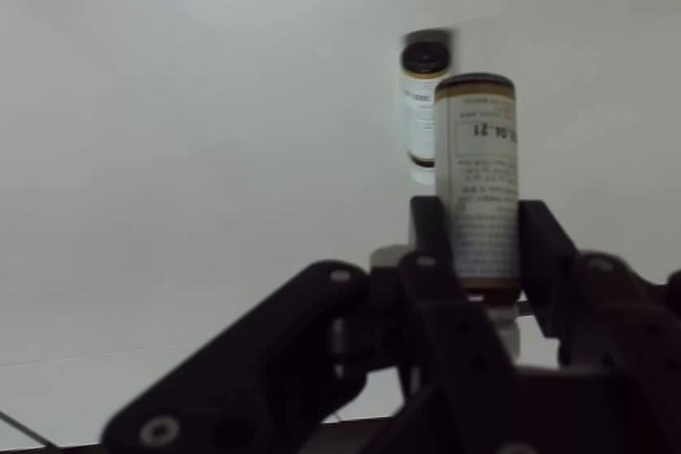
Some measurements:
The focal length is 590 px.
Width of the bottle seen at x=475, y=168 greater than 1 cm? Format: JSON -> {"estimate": true}
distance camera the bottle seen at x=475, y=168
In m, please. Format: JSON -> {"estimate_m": 0.162}
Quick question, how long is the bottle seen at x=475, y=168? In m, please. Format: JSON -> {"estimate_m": 0.061}
